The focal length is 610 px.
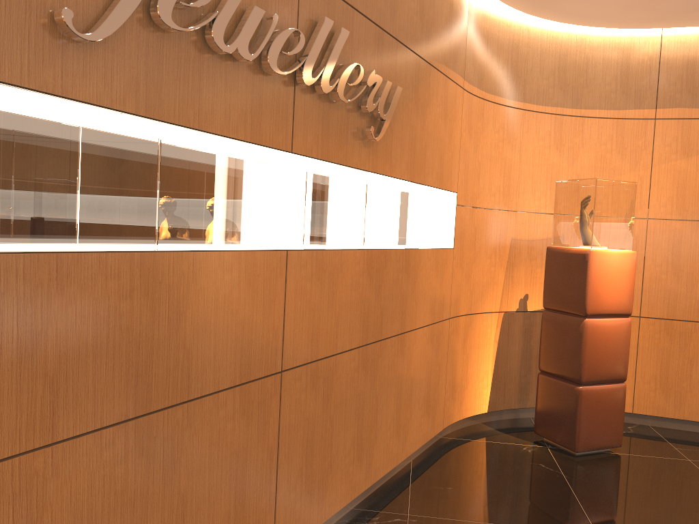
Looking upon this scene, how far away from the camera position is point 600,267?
14.0 ft

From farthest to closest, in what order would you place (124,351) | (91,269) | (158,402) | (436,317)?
(436,317)
(158,402)
(124,351)
(91,269)

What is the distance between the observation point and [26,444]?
155cm

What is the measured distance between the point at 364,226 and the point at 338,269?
0.33 meters

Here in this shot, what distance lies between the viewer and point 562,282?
4.46 metres

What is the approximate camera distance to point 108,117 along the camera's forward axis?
1.71 m

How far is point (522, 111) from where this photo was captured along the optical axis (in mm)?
4938

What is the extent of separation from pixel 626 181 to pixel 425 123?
168 cm

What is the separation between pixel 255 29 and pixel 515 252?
341cm

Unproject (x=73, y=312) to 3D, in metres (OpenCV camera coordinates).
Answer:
(-0.75, 0.14, 1.64)

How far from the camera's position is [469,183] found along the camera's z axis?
4575 mm

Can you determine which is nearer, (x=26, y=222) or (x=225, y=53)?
(x=26, y=222)

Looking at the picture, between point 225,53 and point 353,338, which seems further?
point 353,338

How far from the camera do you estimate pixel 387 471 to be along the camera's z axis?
362 centimetres

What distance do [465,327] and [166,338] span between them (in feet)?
10.3

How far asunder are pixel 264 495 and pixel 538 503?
1850 millimetres

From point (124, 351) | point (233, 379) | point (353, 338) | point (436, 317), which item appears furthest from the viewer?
point (436, 317)

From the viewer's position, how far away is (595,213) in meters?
4.27

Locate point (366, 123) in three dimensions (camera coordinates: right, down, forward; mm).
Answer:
(88, -705, 3073)

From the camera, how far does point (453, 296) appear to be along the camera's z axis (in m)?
4.47

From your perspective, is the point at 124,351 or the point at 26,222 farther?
the point at 124,351

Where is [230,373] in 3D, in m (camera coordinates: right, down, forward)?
(-0.44, 0.42, 2.26)

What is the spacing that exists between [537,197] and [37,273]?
14.0ft
